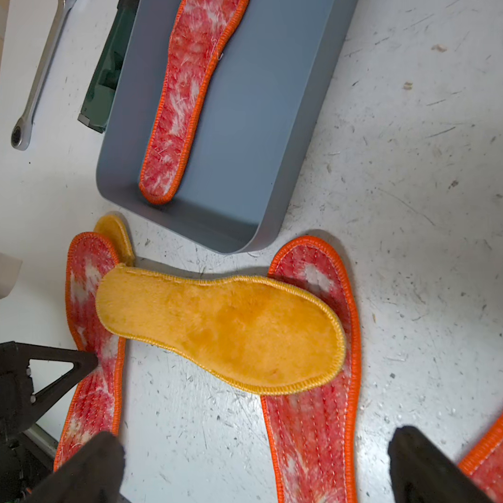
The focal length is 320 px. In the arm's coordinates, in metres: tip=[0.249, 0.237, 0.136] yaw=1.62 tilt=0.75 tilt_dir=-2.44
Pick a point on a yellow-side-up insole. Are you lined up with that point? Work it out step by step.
Yellow-side-up insole: pixel (256, 330)
Going straight down, the gripper lands at: (345, 376)
Gap right in the image ≈ -0.060 m
Gap up in the image ≈ 0.024 m
Image right, in the arm's axes = (cos(yaw), sin(yaw)) = (cos(1.62), sin(1.62)) = (-0.049, 0.999)
Image up, in the arm's axes = (-sin(yaw), cos(yaw)) = (-0.999, -0.049)
Move = gap right × image right + gap up × image up = -0.060 × (-0.049, 0.999) + 0.024 × (-0.999, -0.049) = (-0.021, -0.061) m
Goal = tip + move = (0.249, 0.237) + (-0.021, -0.061) = (0.228, 0.176) m
Length of the move = √((-0.021)² + (-0.061)²) = 0.065 m
Lined up (within 0.02 m)? 0.065 ≥ 0.02, so no
